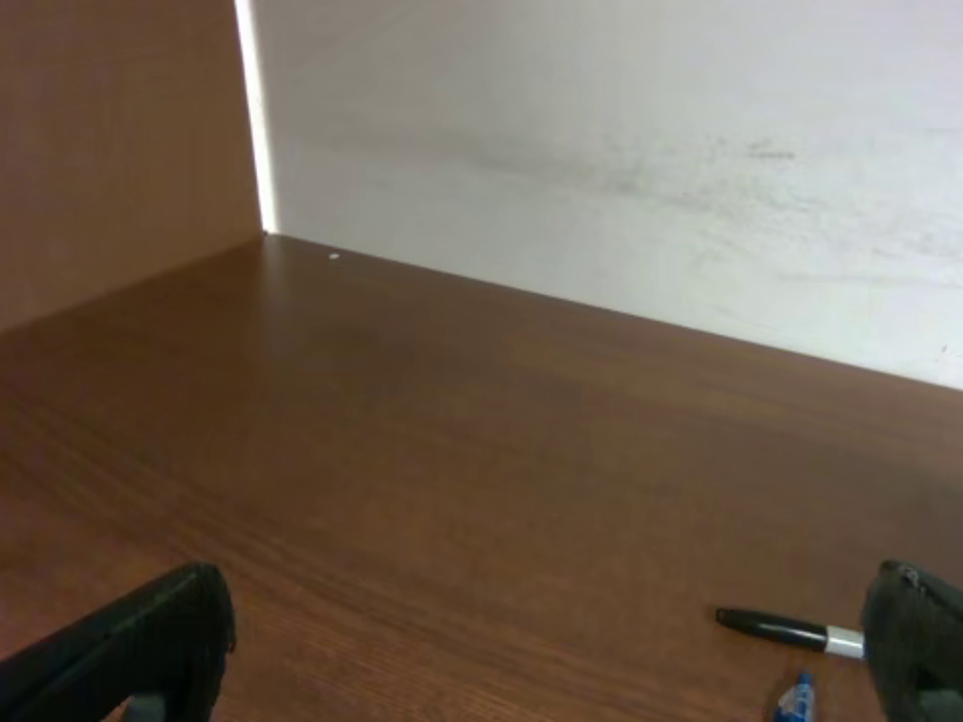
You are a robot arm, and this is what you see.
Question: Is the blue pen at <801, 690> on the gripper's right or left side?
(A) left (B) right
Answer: B

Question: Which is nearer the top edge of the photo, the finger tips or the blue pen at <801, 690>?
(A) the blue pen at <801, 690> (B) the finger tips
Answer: B

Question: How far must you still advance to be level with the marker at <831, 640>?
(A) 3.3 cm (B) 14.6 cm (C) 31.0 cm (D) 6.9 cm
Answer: B

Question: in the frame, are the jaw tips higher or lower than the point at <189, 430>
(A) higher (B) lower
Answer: B

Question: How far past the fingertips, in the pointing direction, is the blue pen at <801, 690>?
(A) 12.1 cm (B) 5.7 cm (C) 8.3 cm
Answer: A

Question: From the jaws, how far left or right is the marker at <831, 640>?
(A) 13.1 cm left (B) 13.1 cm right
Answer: B

